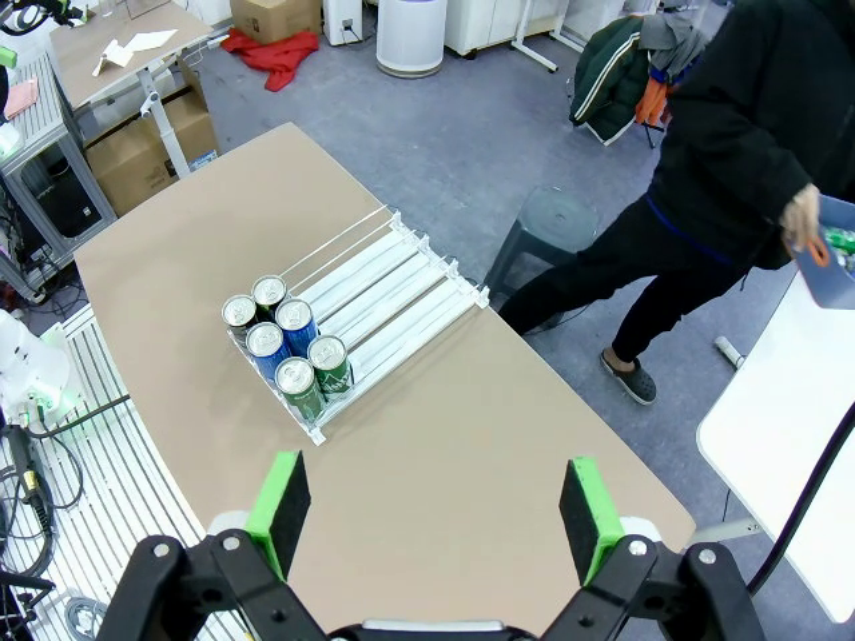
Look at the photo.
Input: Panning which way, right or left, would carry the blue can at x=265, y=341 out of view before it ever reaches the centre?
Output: right
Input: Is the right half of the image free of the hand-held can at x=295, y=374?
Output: yes
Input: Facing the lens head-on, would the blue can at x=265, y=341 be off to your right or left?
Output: right
